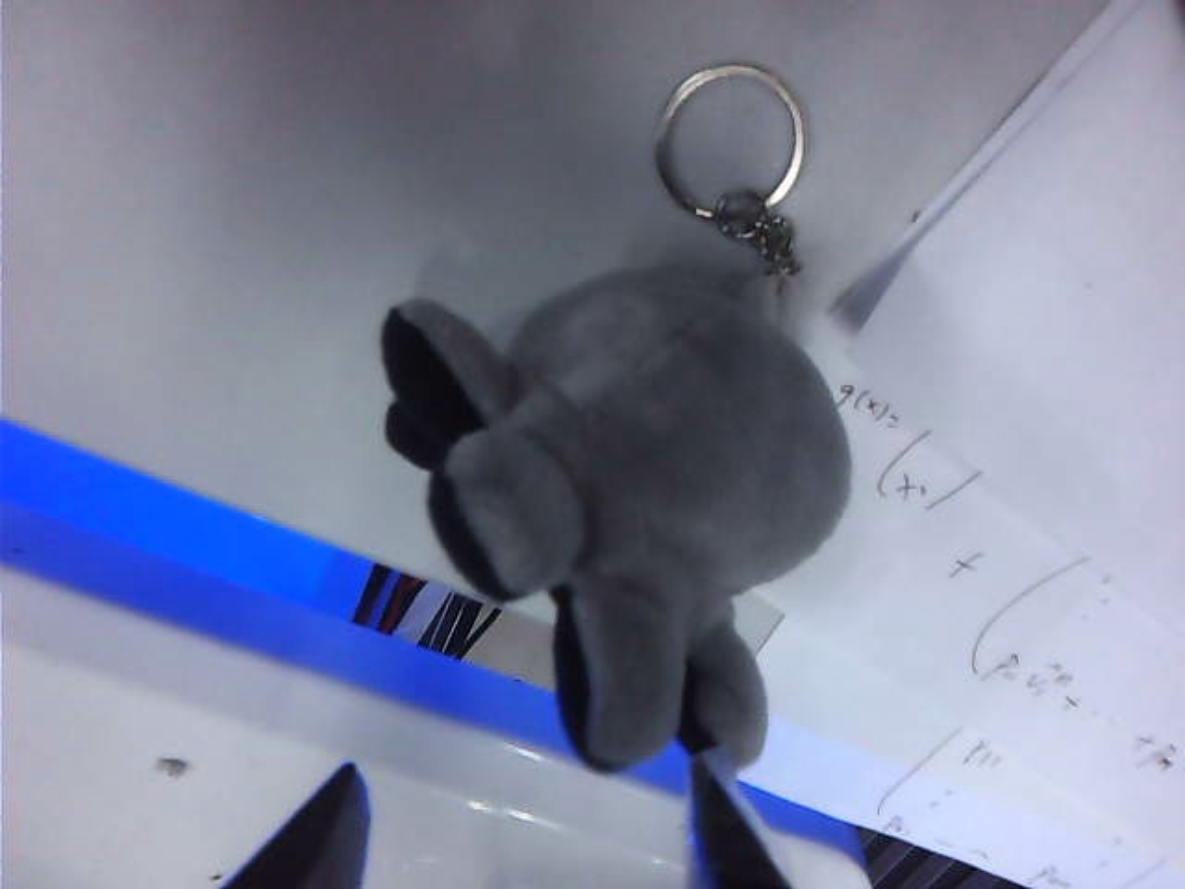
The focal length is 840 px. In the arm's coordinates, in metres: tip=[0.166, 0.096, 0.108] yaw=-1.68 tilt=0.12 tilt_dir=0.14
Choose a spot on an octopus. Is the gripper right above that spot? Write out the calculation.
Octopus: pixel (639, 480)
Spot straight below the gripper: (533, 721)
Gap right in the picture ≈ 0.013 m
Gap up in the picture ≈ 0.024 m
Picture right, in the arm's axes = (cos(yaw), sin(yaw)) = (cos(-1.68), sin(-1.68)) = (-0.109, -0.994)
Picture up, in the arm's axes = (-sin(yaw), cos(yaw)) = (0.994, -0.109)
Move = gap right × picture right + gap up × picture up = 0.013 × (-0.109, -0.994) + 0.024 × (0.994, -0.109) = (0.022, -0.016) m
New position = tip + move = (0.166, 0.096) + (0.022, -0.016) = (0.188, 0.080) m
Distance to move = √(0.022² + (-0.016)²) = 0.027 m
Lined up (within 0.02 m)? 0.027 ≥ 0.02, so no
